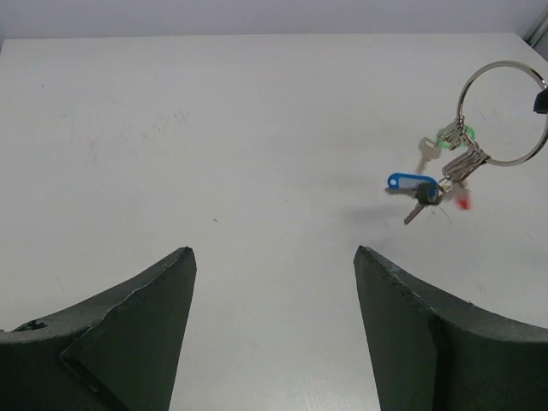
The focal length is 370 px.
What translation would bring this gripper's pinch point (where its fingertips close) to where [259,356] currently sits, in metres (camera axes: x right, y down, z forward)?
(-0.017, 0.136, 0.232)

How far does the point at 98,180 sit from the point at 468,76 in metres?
0.714

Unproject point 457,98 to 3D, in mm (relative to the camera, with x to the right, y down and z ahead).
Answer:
(349, -204, 695)

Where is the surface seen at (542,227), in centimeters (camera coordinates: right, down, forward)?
(39.2, 3.2, 52.8)

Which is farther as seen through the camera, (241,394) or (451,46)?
(451,46)

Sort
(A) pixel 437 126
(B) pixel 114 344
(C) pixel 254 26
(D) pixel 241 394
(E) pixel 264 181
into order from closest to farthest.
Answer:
(B) pixel 114 344, (D) pixel 241 394, (E) pixel 264 181, (A) pixel 437 126, (C) pixel 254 26

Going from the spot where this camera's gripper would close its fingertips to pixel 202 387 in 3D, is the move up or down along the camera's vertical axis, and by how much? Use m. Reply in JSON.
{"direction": "down", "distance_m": 0.156}

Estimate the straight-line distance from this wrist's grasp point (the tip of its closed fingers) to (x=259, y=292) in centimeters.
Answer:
28.5

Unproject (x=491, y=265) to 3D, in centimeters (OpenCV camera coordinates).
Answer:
(28.7, 7.8, 47.9)

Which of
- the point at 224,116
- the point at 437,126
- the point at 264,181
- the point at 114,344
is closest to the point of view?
the point at 114,344

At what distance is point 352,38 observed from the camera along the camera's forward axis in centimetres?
77.7

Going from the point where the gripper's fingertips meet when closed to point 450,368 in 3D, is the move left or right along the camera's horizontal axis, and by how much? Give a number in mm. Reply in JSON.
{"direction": "right", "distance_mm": 31}

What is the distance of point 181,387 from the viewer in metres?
0.356

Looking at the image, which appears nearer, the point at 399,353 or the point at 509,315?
the point at 399,353

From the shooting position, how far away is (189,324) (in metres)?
0.393

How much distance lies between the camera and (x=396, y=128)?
0.621 meters

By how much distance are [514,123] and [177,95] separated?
60.1 cm

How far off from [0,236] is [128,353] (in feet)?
1.471

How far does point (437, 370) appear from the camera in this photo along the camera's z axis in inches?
2.81

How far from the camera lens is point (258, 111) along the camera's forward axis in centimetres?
60.6

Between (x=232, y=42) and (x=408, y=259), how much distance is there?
1.704 ft

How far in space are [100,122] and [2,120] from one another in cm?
13.3

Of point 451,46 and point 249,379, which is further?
point 451,46

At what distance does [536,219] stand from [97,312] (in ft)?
2.046

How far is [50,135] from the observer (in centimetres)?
52.8

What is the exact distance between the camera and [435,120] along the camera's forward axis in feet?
2.124

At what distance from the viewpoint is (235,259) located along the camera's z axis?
44.4 cm
